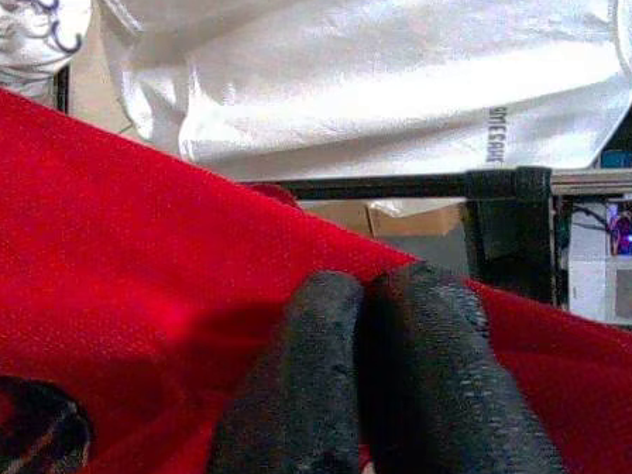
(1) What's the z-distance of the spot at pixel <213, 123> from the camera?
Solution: Estimated at 26 inches.
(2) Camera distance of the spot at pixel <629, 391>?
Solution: 4 inches.
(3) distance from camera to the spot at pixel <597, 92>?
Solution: About 22 inches from the camera.
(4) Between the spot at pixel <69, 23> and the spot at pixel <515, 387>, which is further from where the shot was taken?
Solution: My answer is the spot at pixel <69, 23>.
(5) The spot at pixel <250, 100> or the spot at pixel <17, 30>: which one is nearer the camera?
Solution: That's the spot at pixel <250, 100>.
